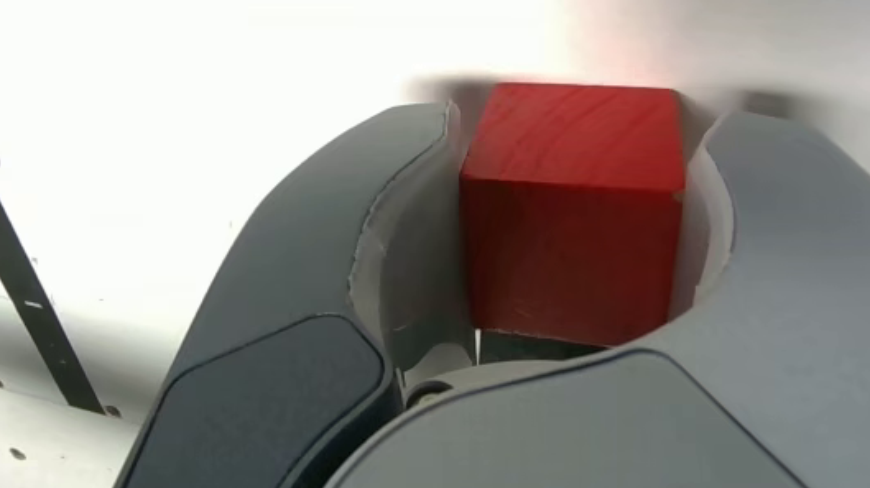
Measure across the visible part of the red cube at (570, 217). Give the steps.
True size: about 5.4 cm
Edges: (565, 339), (576, 87)
Size in the image = sqrt((576 - 565)^2 + (339 - 87)^2) = 252 px
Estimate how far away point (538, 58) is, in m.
0.143
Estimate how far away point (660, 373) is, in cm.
6.0
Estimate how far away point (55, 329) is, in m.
0.259
